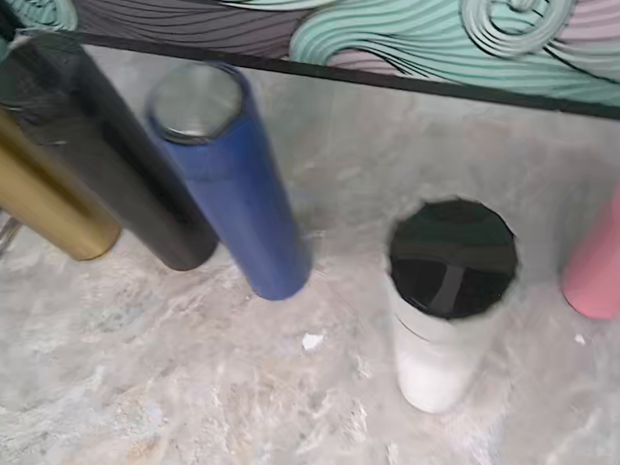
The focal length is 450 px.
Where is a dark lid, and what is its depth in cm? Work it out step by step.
Pixel: (451, 247)
Edge pixels: (390, 267), (515, 250)
Size in pixels = √((515 − 390)² + (267 − 250)²) = 126 px
Actual size ≈ 5.7 cm
Distance = focal length × actual size / size in pixels = 450 × 5.7 / 126 = 20.4 cm
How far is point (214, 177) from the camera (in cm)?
27.5
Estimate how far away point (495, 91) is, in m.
0.56
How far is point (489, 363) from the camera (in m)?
0.41
